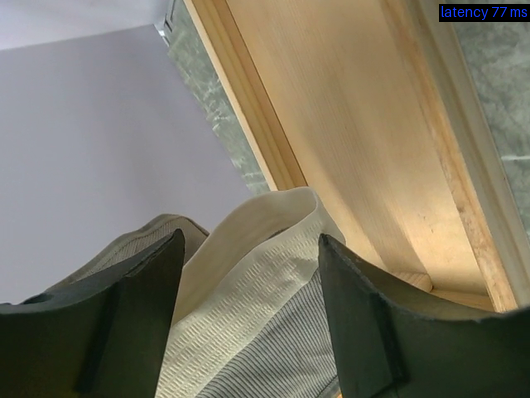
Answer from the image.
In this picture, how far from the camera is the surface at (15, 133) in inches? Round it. 18 inches
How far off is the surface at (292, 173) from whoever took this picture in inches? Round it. 16 inches
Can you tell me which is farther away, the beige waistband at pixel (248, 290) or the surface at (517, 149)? the surface at (517, 149)
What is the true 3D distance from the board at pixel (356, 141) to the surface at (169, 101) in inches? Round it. 14 inches
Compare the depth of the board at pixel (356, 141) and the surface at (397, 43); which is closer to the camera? the surface at (397, 43)
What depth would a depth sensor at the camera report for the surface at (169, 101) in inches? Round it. 22 inches
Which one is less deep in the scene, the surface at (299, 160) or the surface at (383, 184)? the surface at (383, 184)
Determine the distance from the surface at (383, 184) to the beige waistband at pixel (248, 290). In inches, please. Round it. 9 inches
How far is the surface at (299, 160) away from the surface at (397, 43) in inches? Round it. 8 inches
